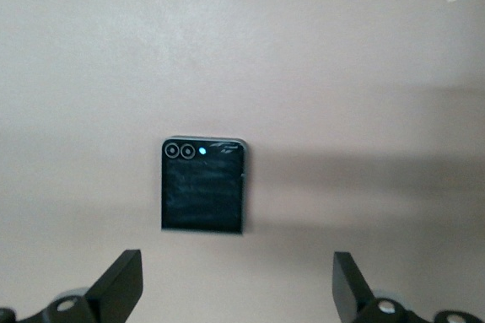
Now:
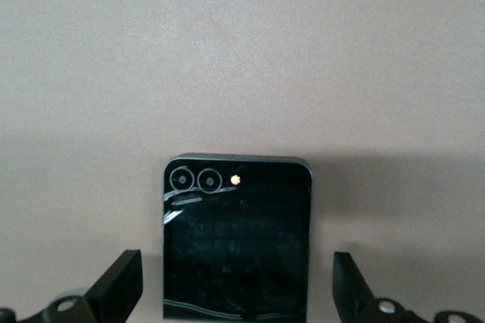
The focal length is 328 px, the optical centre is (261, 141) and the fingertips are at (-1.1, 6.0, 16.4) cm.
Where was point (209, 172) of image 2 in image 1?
[187, 146]
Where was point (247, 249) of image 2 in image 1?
[208, 190]
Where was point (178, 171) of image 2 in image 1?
[170, 146]
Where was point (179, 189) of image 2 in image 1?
[170, 156]
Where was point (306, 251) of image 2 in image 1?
[240, 190]
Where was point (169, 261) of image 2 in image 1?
[165, 197]
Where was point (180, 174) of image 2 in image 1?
[171, 147]
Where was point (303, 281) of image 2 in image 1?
[240, 208]
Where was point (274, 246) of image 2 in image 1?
[223, 189]
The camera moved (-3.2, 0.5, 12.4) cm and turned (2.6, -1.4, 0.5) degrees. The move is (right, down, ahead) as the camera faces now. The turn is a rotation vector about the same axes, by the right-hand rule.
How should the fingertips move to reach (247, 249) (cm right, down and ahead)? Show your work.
Same point in image 1: (208, 190)
Lens distortion: small
Corrected for the turn = (208, 190) rotated by (-2.6, 1.4, -0.5) degrees = (216, 206)
Shift in y = 206 - 249 = -43 px
Pixels from centre = 206 - 141 = 65 px
Depth = (focal length * move down - pixels from centre * move ahead) / shift = (328 * 0.5 - 65 * 12.4) / (-43) = (164 - 806) / (-43) = -642 / (-43) = 14.9 cm
Right of the camera = (x - centre x) * depth / focal length = (247 - 261) * 14.9 / 328 = -0.6 cm
Down from the camera = (y - centre y) * depth / focal length = (249 - 141) * 14.9 / 328 = 4.9 cm
Offset = (right, down, depth) - fingertips = (-0.6, 4.9, 14.9) - (-1.1, 6.0, 16.4) = (0.5, -1.1, -1.5) cm
Would the fingertips close on that exact spot? maybe
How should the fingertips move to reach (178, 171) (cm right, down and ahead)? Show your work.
Same point in image 1: (170, 146)
Lens distortion: small
Corrected for the turn = (170, 146) rotated by (-2.6, 1.4, -0.5) degrees = (179, 162)
Shift in y = 162 - 171 = -9 px, too small to triangulate
Depth by eye ~ 15.6 cm
Right of the camera = (x - centre x) * depth / focal length = (178 - 261) * 15.6 / 328 = -3.9 cm
Down from the camera = (y - centre y) * depth / focal length = (171 - 141) * 15.6 / 328 = 1.4 cm
Offset = (right, down, depth) - fingertips = (-3.9, 1.4, 15.6) - (-1.1, 6.0, 16.4) = (-2.8, -4.6, -0.8) cm
Would the fingertips close on that exact spot? no
